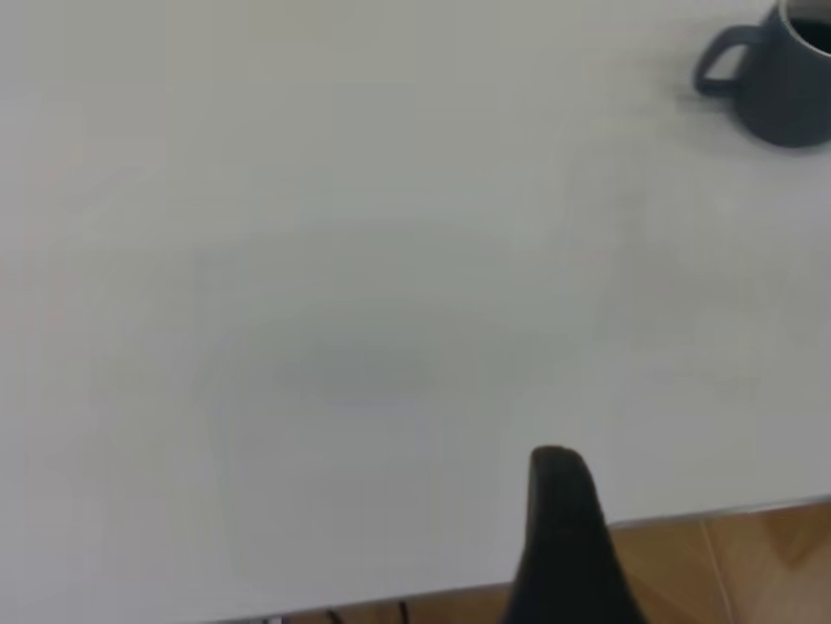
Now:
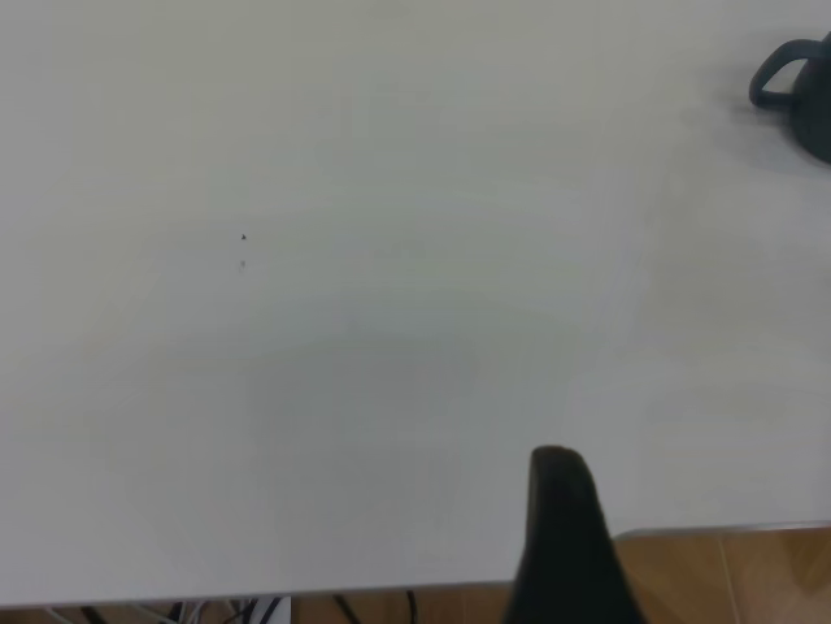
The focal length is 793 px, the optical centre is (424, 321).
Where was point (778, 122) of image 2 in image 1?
[723, 108]
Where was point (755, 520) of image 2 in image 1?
[733, 503]
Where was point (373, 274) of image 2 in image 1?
[335, 289]
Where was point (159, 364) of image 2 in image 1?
[123, 398]
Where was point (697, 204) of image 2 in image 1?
[651, 195]
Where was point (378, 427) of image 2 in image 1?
[352, 442]
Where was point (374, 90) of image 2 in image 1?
[322, 104]
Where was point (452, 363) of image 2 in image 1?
[422, 372]
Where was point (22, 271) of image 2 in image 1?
out of view
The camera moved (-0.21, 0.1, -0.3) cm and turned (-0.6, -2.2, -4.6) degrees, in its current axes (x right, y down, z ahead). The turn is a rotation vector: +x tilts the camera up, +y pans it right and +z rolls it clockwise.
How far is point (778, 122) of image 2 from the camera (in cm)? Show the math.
In image 1: (723, 108)
Lens distortion: small
Corrected for the turn = (723, 108) rotated by (0.6, 2.2, 4.6) degrees = (776, 122)
Disparity in x = 776 - 778 = -2 px, too small to triangulate
Estimated depth ~ 58.8 cm
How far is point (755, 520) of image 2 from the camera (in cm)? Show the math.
In image 1: (733, 503)
Lens distortion: small
Corrected for the turn = (733, 503) rotated by (0.6, 2.2, 4.6) degrees = (752, 523)
Disparity in x = 752 - 755 = -3 px, too small to triangulate
Estimated depth ~ 46.9 cm
